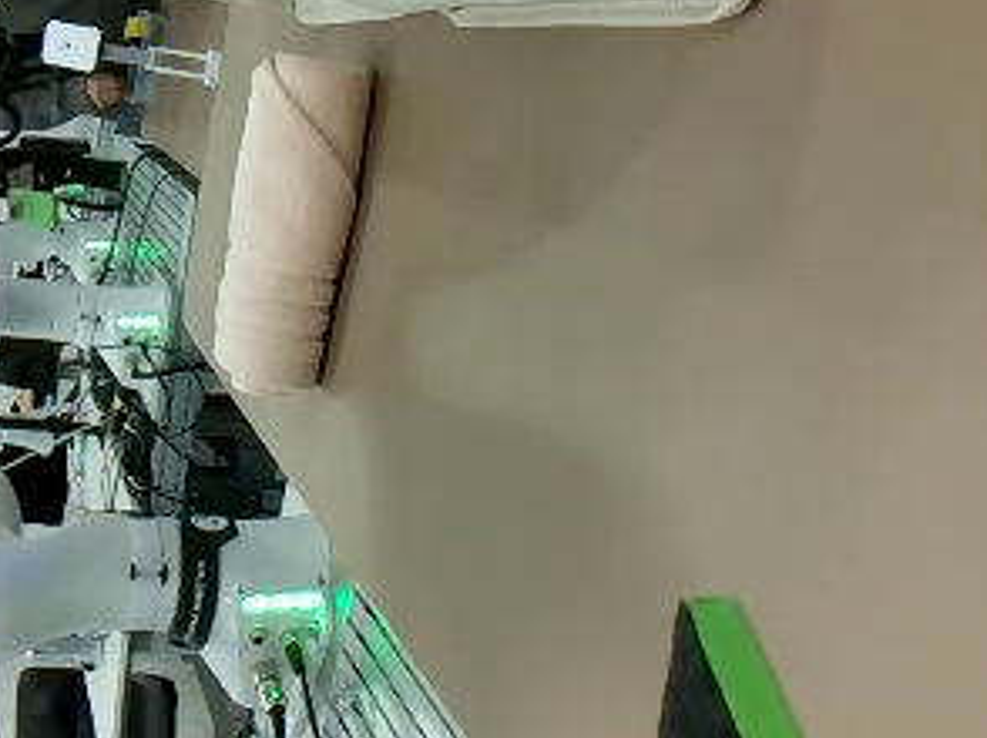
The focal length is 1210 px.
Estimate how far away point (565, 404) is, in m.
0.481
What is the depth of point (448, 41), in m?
0.642
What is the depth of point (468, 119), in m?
0.605
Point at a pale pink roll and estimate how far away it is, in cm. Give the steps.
Position in the image: (303, 145)
Edges: (265, 392), (313, 57)
Apparent size = √((313 − 265)² + (392 − 57)²) = 338 px
Actual size ≈ 21.3 cm
Distance from the camera = focal length × actual size ÷ apparent size = 1210 × 21.3 ÷ 338 = 76.3 cm
